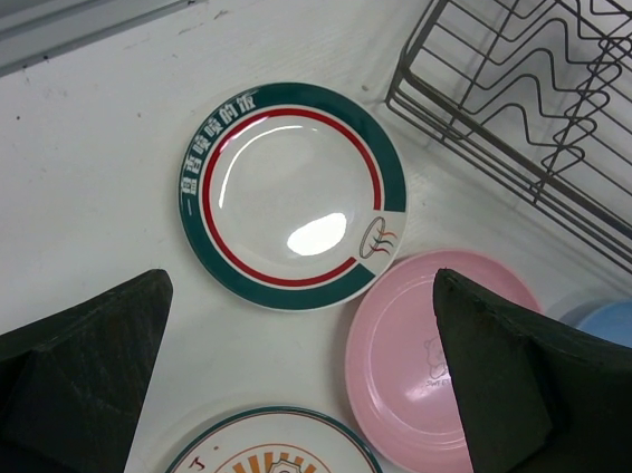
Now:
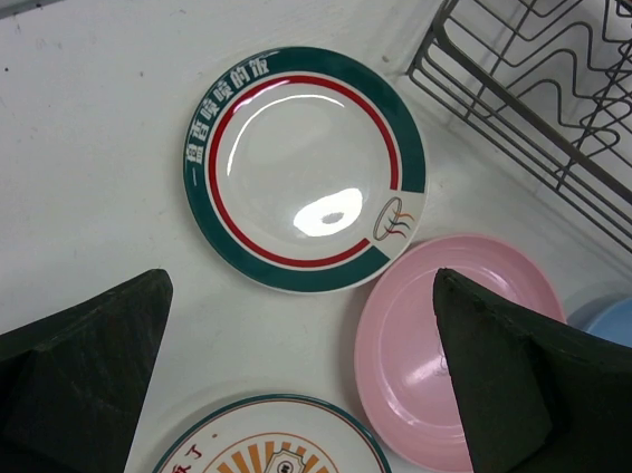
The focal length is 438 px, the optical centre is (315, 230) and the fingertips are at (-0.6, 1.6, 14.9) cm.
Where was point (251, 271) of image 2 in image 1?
[245, 292]
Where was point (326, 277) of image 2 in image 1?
[316, 295]
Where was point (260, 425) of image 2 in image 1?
[259, 437]
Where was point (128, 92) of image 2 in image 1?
[127, 132]
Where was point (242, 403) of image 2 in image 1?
[241, 416]
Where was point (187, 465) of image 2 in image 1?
out of view
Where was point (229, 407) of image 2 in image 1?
[228, 420]
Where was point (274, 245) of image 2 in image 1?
[266, 267]
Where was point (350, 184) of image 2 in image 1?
[335, 207]
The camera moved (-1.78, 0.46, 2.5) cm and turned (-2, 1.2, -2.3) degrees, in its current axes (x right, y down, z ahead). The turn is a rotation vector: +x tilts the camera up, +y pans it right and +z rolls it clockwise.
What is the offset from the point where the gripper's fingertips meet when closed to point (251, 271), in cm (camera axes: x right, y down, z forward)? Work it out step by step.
Same point in image 1: (245, 292)
Lens distortion: small
Without the rotation = (245, 292) rotated by (2, -1.2, 2.3) degrees = (234, 274)
Parallax in x = 234 − 251 = -17 px
Pixels from centre = 234 − 315 = -81 px
Depth = (focal length × move right − pixels from centre × move ahead) / parallax = (438 × (-1.78) − (-81) × 2.5) / (-17) = (-779.64 − (-202.5)) / (-17) = -577.14 / (-17) = 33.9 cm
Right of the camera = (x − centre x) × depth / focal length = (251 − 315) × 33.9 / 438 = -5.0 cm
Down from the camera = (y − centre y) × depth / focal length = (271 − 230) × 33.9 / 438 = 3.2 cm
From the fingertips = (right, down, depth) − fingertips = (-5.0, 3.2, 33.9) − (-0.6, 1.6, 14.9) = (-4.4, 1.6, 19.0) cm
Between the fingers? no
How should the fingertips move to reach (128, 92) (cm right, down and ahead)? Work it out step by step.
Same point in image 1: (127, 132)
Lens distortion: small
Without the rotation = (127, 132) rotated by (2, -1.2, 2.3) degrees = (119, 107)
Parallax in y = 107 − 92 = 15 px
Pixels from centre = 107 − 230 = -123 px
Depth = (focal length × move down − pixels from centre × move ahead) / parallax = (438 × 0.46 − (-123) × 2.5) / 15 = (201.48 − (-307.5)) / 15 = 508.98 / 15 = 33.9 cm
Right of the camera ≈ -14.6 cm
Down from the camera ≈ -10.8 cm
From the fingertips = (right, down, depth) − fingertips = (-14.6, -10.8, 33.9) − (-0.6, 1.6, 14.9) = (-14.0, -12.4, 19.0) cm
Between the fingers? no
